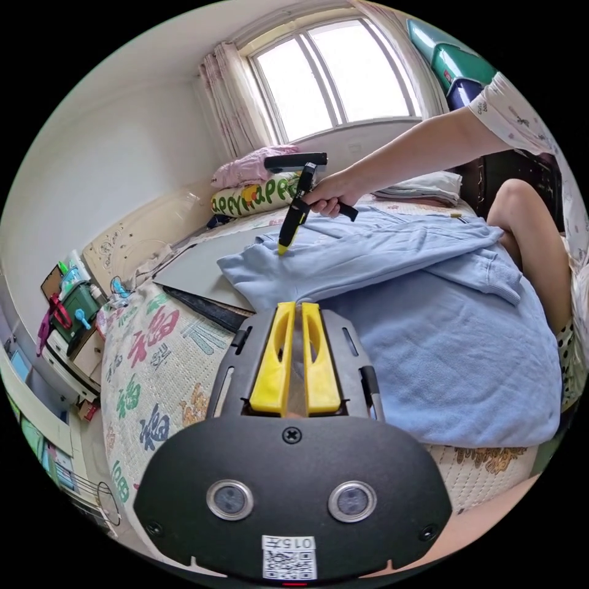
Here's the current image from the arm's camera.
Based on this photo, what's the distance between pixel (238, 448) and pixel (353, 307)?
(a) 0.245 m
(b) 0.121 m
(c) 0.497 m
(a)
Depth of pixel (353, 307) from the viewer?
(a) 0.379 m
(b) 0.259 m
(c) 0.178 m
(b)
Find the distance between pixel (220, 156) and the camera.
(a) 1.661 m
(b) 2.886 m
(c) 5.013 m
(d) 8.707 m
(a)
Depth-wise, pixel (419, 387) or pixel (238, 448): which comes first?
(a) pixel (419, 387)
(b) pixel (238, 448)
(b)
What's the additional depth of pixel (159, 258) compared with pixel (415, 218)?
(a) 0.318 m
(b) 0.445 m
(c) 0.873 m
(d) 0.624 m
(c)
